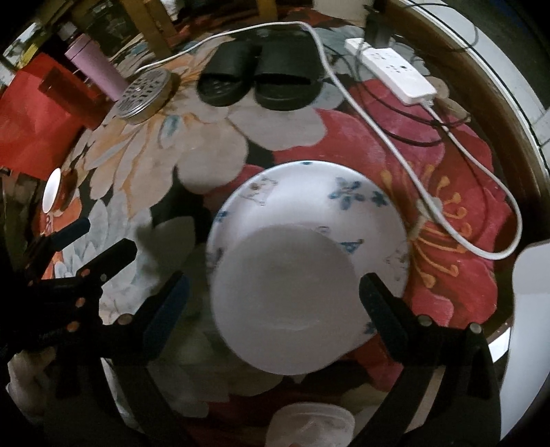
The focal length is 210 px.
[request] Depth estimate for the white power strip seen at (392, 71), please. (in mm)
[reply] 248
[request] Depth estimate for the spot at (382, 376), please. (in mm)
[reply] 181
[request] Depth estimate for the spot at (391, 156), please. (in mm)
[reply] 245
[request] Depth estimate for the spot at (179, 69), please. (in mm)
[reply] 350
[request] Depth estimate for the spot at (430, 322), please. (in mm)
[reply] 62
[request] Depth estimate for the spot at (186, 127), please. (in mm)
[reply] 301
